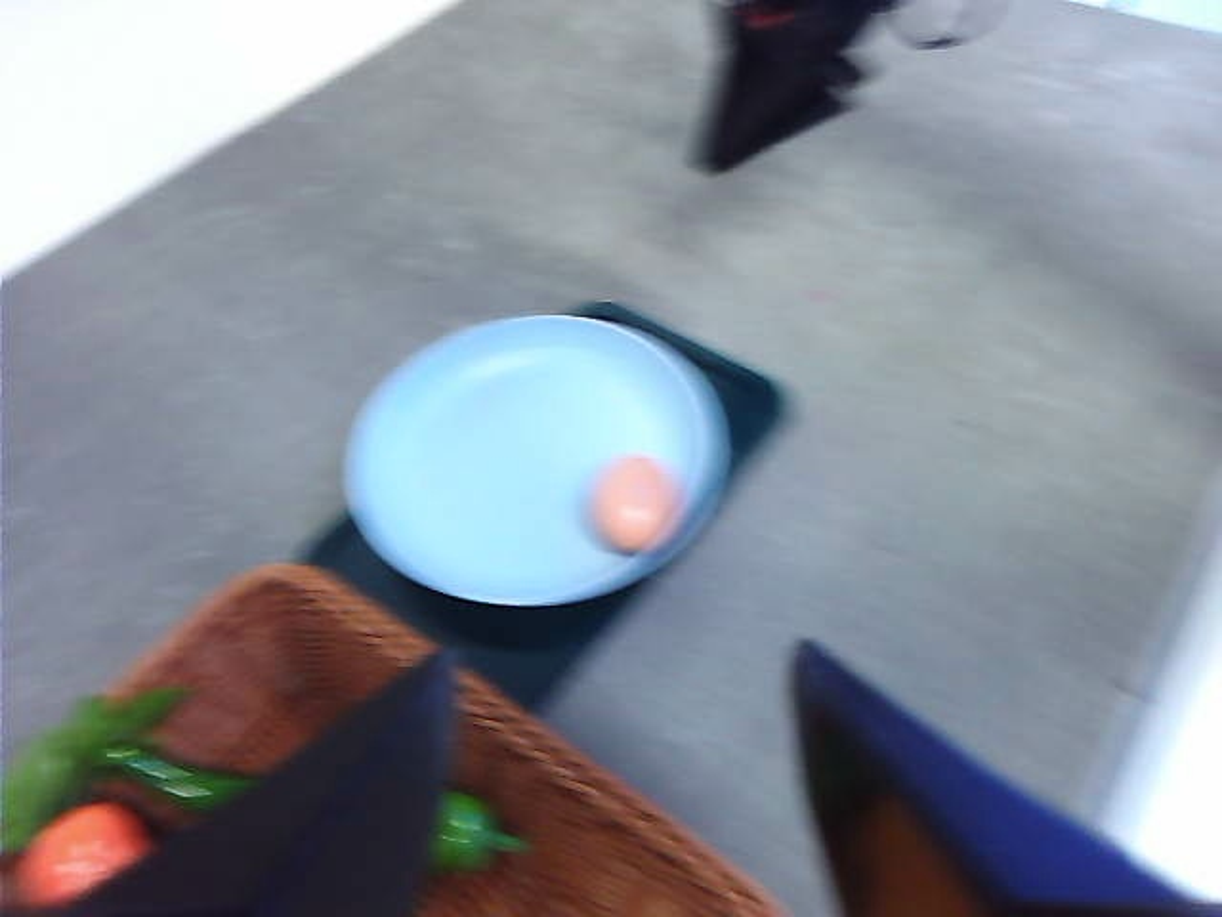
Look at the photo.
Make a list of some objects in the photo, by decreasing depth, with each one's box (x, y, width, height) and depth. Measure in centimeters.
- light blue plate: [346, 315, 383, 291], 50.6 cm
- pink egg-shaped object: [592, 455, 90, 97], 45.5 cm
- dark teal tray: [304, 302, 479, 405], 43.3 cm
- brown wicker basket: [113, 565, 672, 352], 41.3 cm
- green pepper: [94, 745, 160, 67], 35.9 cm
- green leafy vegetable: [99, 688, 88, 57], 35.8 cm
- green pepper: [0, 688, 185, 164], 34.2 cm
- green leafy vegetable: [0, 739, 88, 113], 34.1 cm
- red tomato: [15, 802, 138, 104], 32.3 cm

